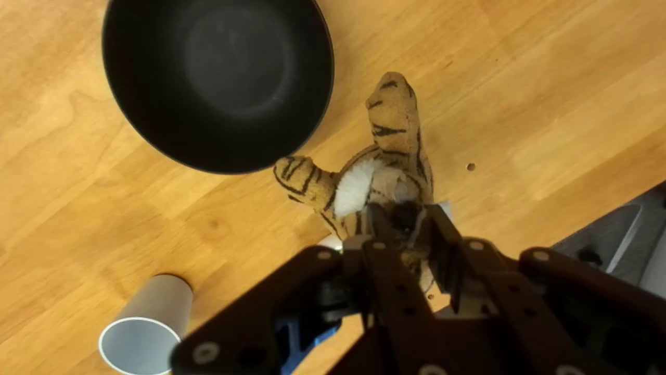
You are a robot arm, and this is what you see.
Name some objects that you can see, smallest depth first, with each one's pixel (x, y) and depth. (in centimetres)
- black bowl: [221, 86], 35.2 cm
- gray cup: [141, 340], 40.8 cm

